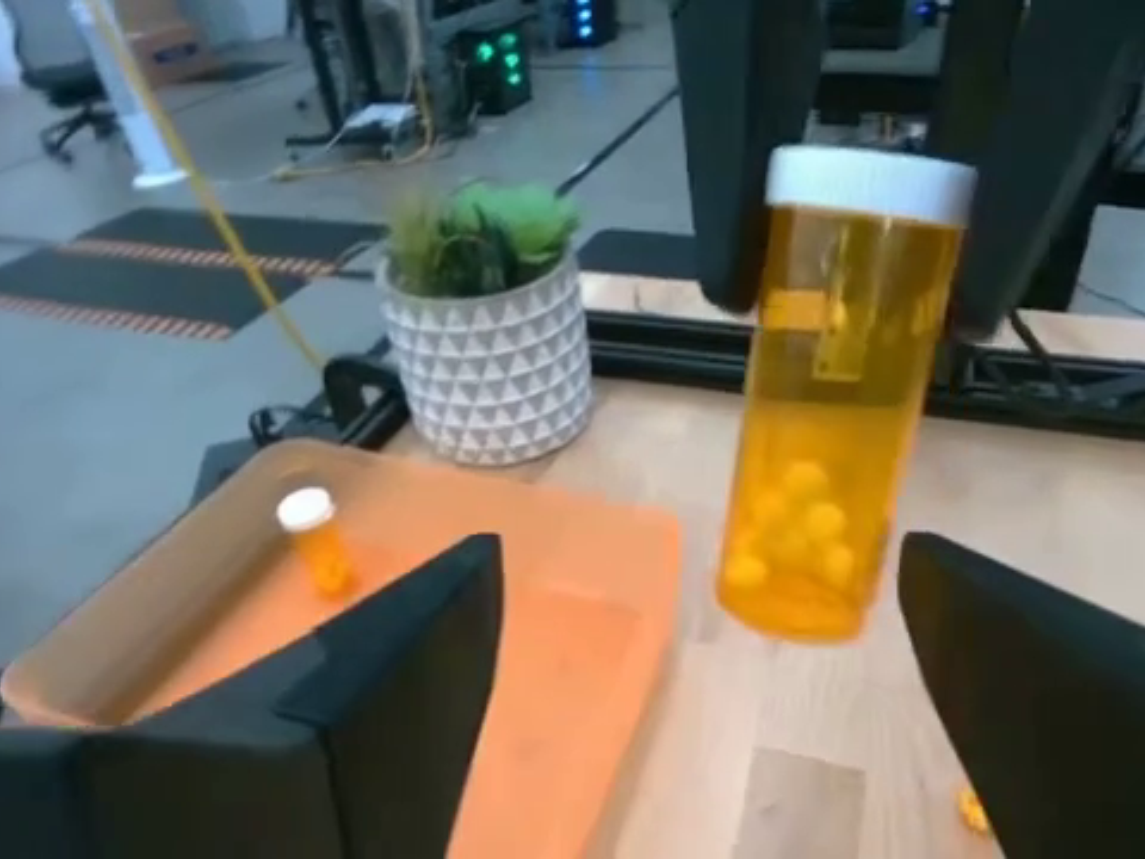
### Looking at this photo, which side of the bottle @ 864,206 holds the green plant @ 478,239, right or left?
Left

### The left gripper takes the green plant @ 478,239 and the right gripper takes the bottle @ 864,206, both held across their width. Which gripper is opened further, left arm or right arm?
Left arm

### Placing cropped thumbnails of the green plant @ 478,239 and the round white cap @ 828,177 side by side in their original left-to-right order, which would be at the right end, the round white cap @ 828,177 or the green plant @ 478,239?
The round white cap

### Would a sleeve tailored to the bottle @ 864,206 be too loose on the round white cap @ 828,177?
Yes

### For the bottle @ 864,206 and the green plant @ 478,239 to be equally far from the camera by moving only the green plant @ 478,239, should the green plant @ 478,239 go toward the camera or away from the camera?
Toward the camera

### If the hand sits mid-frame, which side of it, left or right, has less room to spare because of the round white cap @ 828,177?
Right

